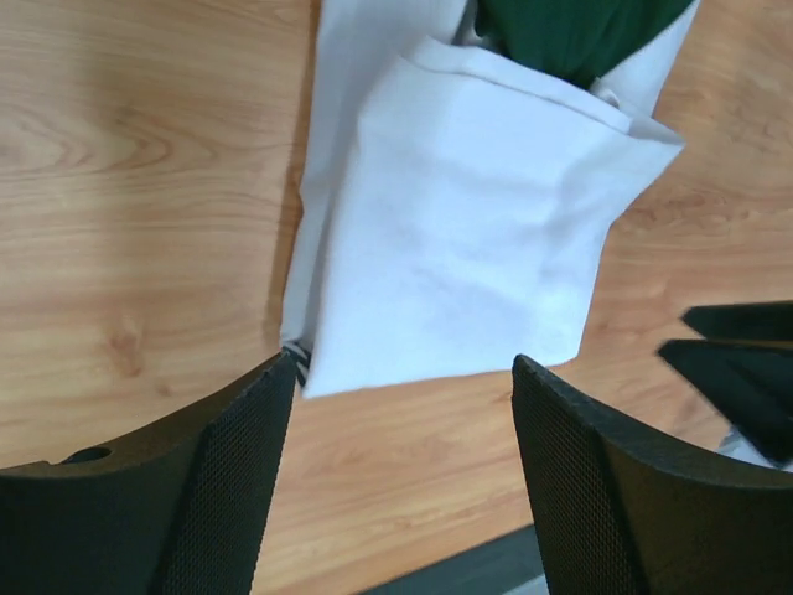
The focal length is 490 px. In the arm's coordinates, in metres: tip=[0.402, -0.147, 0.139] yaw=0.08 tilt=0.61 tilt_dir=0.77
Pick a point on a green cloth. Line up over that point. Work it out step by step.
Green cloth: at (571, 40)
Where the gripper would land: (293, 245)
Offset right in the picture ≈ 0.138 m
Offset up in the picture ≈ 0.090 m
Picture right, in the arm's axes = (cos(yaw), sin(yaw)) = (cos(0.08), sin(0.08)) = (0.997, 0.080)
Picture up, in the arm's axes = (-sin(yaw), cos(yaw)) = (-0.080, 0.997)
Move = offset right × picture right + offset up × picture up = 0.138 × (0.997, 0.080) + 0.090 × (-0.080, 0.997) = (0.130, 0.101) m
New position = tip + move = (0.402, -0.147) + (0.130, 0.101) = (0.532, -0.046) m
Length of the move = √(0.130² + 0.101²) = 0.165 m
Lined up already (within 0.02 m)? 0.165 ≥ 0.02, so no
